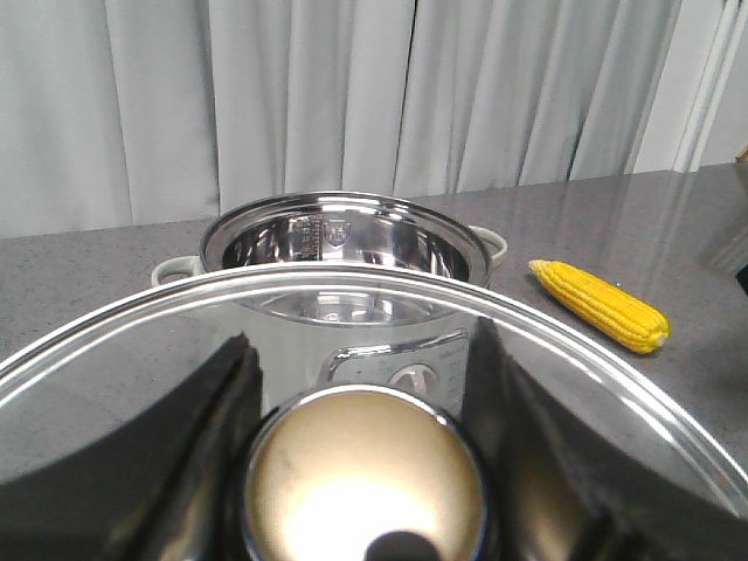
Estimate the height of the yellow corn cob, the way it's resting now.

It's 4.4 centimeters tall.

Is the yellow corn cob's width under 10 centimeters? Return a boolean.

true

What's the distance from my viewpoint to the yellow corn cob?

Close to 58.1 centimeters.

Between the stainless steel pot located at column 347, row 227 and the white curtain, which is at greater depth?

The white curtain, by depth.

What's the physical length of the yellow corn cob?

I'd say 17.2 centimeters.

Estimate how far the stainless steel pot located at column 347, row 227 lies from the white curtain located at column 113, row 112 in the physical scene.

Somewhere around 34.9 centimeters.

